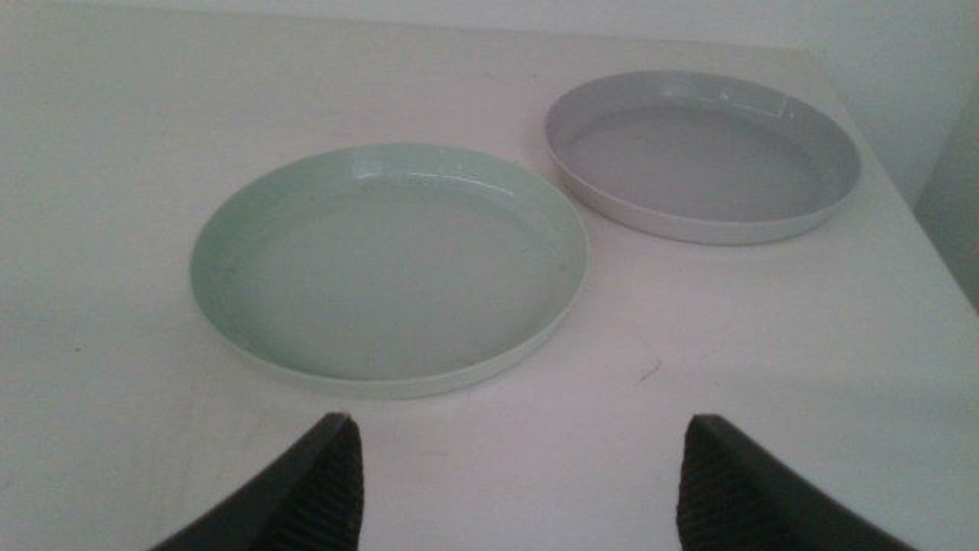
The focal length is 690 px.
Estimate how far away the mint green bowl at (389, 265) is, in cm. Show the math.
True size ≈ 18.5 cm
Edges: (191, 270), (585, 270)
Size in the image = 585 - 191 = 394 px
Distance from the camera = focal length · true size / size in the image = 690 · 18.5 / 394 = 32.4 cm
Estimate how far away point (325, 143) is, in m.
0.441
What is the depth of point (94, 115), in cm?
45.1
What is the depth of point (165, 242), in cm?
36.1
